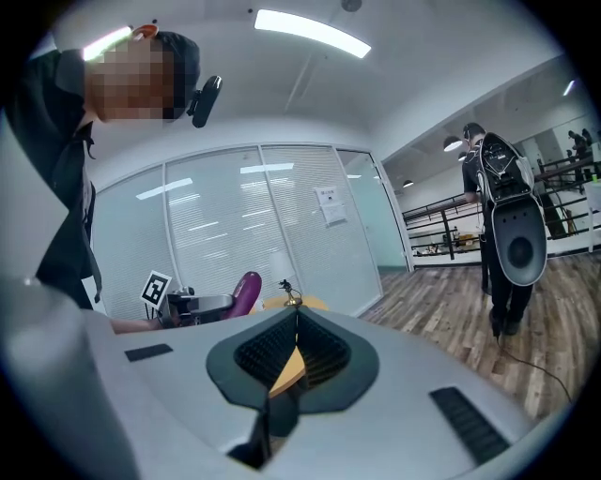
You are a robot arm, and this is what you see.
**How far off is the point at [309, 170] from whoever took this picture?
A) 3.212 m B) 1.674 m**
B

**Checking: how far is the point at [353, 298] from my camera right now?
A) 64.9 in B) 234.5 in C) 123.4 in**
A

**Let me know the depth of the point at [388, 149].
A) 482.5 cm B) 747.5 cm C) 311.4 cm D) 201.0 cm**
D

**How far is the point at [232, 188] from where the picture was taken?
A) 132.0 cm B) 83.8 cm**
A

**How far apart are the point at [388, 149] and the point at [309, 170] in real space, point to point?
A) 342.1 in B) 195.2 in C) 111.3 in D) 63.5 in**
D

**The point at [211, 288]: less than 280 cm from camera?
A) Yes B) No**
A

